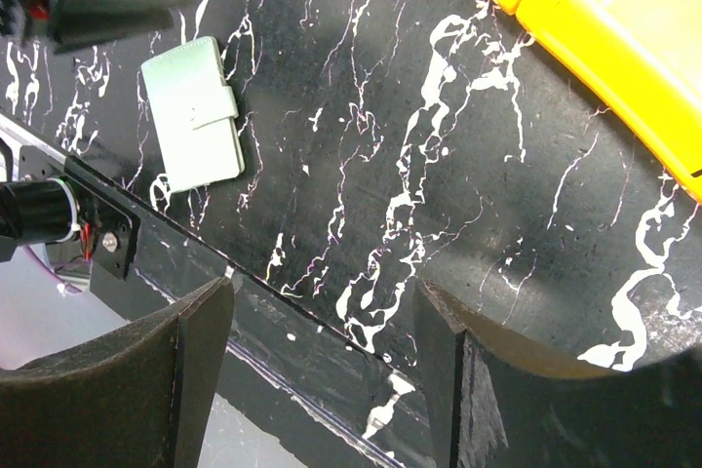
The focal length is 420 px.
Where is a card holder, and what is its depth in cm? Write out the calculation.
Position in the image: (193, 104)
Endpoints: (178, 46), (211, 182)
Size in pixels = sqrt((211 - 178)^2 + (182 - 46)^2) = 140 px
True size: about 10.5 cm
Distance = focal length * true size / size in pixels = 420 * 10.5 / 140 = 31.5 cm
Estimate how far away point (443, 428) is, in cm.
10.8
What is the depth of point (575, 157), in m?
0.217
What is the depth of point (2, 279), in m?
0.554
